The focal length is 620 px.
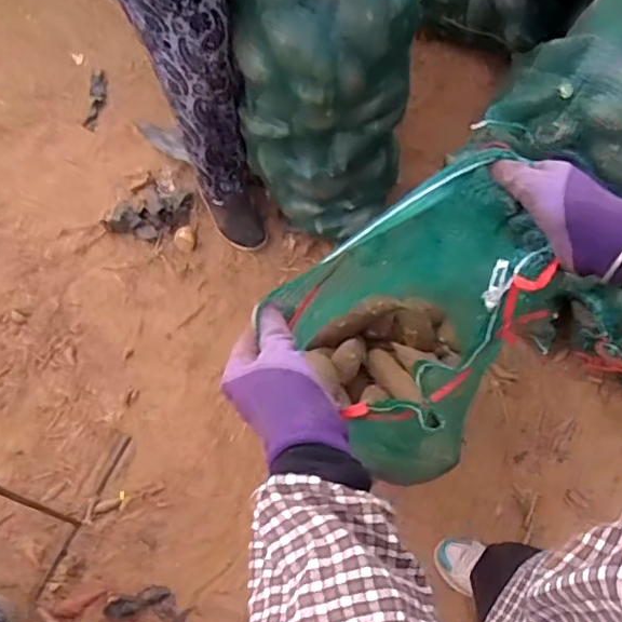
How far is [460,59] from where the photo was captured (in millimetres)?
1853

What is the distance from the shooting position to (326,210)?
58.70 inches

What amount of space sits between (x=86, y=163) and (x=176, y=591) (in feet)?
4.129

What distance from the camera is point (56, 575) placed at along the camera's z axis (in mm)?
1273

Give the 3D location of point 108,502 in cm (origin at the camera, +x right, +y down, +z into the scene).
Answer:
(-44.0, 42.1, 134.4)

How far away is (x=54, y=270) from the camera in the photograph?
165.8 centimetres

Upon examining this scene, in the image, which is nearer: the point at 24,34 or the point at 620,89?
the point at 620,89

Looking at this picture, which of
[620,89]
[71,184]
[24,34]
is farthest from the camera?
[24,34]

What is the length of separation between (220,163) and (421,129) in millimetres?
795

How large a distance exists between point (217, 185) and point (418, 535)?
0.951 m

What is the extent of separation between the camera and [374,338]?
109.0cm

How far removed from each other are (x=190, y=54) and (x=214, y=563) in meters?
1.001

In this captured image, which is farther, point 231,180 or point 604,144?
point 231,180

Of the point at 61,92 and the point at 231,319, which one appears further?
the point at 61,92

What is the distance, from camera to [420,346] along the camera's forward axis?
107.4cm

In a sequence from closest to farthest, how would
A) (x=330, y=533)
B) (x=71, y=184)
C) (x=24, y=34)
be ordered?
(x=330, y=533)
(x=71, y=184)
(x=24, y=34)

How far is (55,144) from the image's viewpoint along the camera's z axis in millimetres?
1965

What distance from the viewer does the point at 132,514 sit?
4.346 ft

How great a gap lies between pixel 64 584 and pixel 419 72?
5.397 feet

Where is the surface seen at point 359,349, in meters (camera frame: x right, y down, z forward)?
(0.081, 0.065, 1.023)

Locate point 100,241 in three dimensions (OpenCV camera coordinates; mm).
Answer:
(-533, -169, 1678)

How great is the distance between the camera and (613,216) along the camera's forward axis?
46.4 centimetres

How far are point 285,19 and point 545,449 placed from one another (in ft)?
3.325
